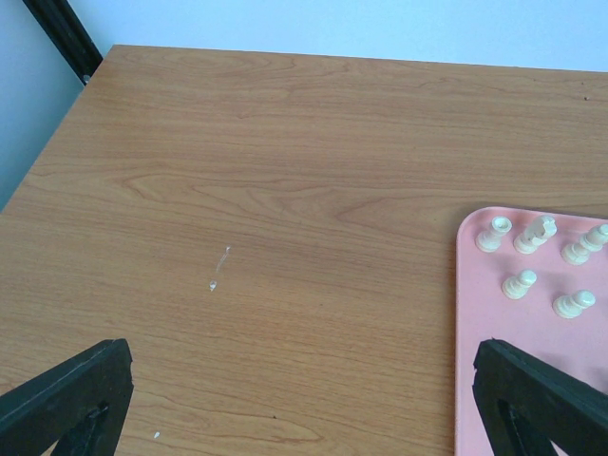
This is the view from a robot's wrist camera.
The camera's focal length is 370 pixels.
> how far is the pink tray seen at 483,304 from the surface at 379,119 in real life
A. 0.20 metres B. 0.12 metres
A.
> Which is further into the scene, the surface at 379,119 or the pink tray seen at 483,304?
A. the pink tray seen at 483,304 B. the surface at 379,119
B.
> Distance from camera to the surface at 522,411: does it exceed 0.048 metres?
A. No B. Yes
B.
> what is distance between the surface at 57,373 and the surface at 453,323
A. 0.47 metres B. 0.25 metres
B.
